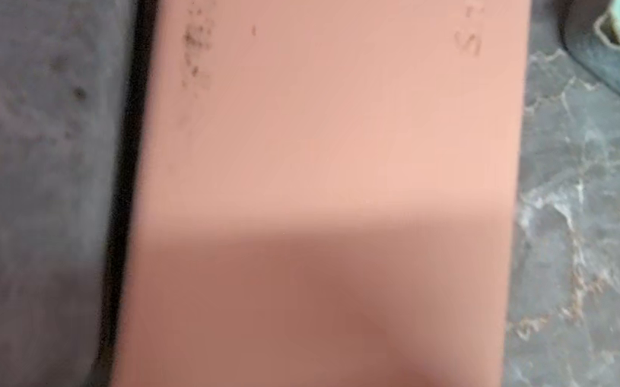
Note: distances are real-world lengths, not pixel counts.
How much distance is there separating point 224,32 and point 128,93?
0.060ft

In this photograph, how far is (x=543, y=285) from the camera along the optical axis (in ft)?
0.45

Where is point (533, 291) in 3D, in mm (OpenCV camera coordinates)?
(55, 23, 135)

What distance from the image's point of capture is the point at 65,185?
0.236 ft

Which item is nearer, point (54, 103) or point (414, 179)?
point (54, 103)

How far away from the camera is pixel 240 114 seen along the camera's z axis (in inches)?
3.31

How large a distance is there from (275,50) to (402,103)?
0.03m

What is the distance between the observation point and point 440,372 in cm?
9.2

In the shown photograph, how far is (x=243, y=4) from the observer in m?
0.09

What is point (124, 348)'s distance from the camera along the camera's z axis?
0.249ft

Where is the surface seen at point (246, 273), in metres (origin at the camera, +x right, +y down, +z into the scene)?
(-0.011, 0.012, 0.082)

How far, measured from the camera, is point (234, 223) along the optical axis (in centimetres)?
8.2

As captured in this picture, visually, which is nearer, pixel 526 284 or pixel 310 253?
pixel 310 253

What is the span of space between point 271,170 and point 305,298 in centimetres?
2.1

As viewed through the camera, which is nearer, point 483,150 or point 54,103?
point 54,103

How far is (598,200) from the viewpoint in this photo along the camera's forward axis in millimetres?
142
